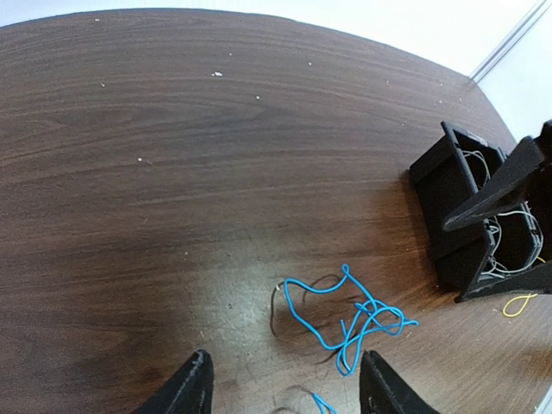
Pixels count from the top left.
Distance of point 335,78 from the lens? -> 36.5 centimetres
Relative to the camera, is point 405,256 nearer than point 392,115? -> Yes
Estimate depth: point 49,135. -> 19.6 centimetres
